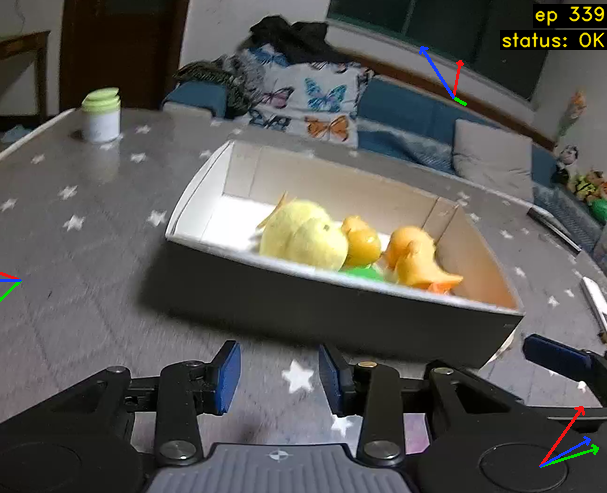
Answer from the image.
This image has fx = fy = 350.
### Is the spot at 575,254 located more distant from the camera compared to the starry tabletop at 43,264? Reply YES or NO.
YES.

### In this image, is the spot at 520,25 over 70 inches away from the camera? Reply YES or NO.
YES.

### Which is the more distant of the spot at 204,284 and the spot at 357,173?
the spot at 357,173

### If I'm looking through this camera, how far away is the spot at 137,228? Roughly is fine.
Estimated at 13 inches.

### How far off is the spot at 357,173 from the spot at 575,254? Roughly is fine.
That's roughly 24 inches.

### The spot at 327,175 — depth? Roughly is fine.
15 inches from the camera.

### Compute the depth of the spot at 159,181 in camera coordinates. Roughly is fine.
It's roughly 16 inches from the lens.

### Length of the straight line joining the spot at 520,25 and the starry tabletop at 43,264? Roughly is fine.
About 136 inches apart.

